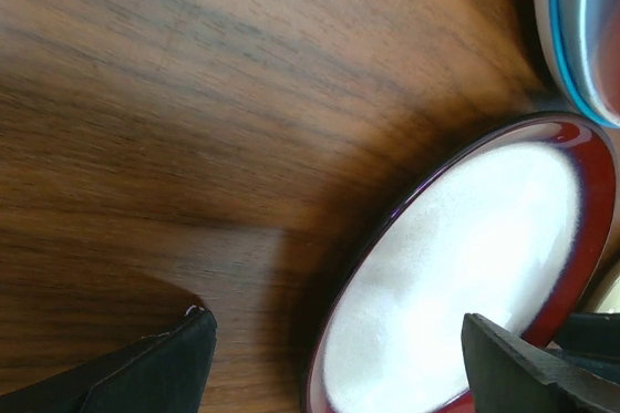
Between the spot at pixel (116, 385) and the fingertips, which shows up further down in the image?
the spot at pixel (116, 385)

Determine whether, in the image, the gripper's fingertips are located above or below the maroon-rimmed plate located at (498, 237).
below

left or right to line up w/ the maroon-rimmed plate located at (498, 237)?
right

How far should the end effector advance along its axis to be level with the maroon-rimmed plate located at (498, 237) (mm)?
approximately 66 mm

